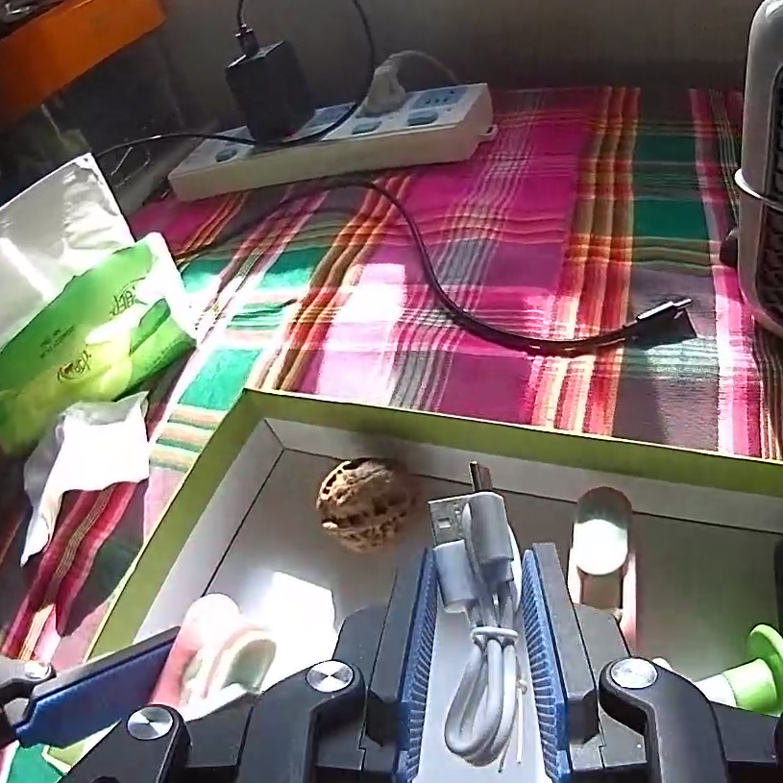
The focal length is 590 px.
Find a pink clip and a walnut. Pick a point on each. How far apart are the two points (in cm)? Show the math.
Pink clip: pixel (218, 653), depth ≈ 12.7 cm
Walnut: pixel (367, 504), depth ≈ 16.8 cm
Offset in the image plane ≈ 4.5 cm
Depth offset = 16.8 − 12.7 = 4.1 cm
Distance = √(offset in the image plane² + depth offset²) = √(4.5² + 4.1²) = 6.1 cm
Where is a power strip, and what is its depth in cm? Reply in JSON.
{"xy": [333, 144], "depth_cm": 35.1}
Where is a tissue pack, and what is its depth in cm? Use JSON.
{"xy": [74, 317], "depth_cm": 25.8}
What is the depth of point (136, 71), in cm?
46.4
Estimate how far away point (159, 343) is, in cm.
26.2
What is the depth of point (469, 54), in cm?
43.5
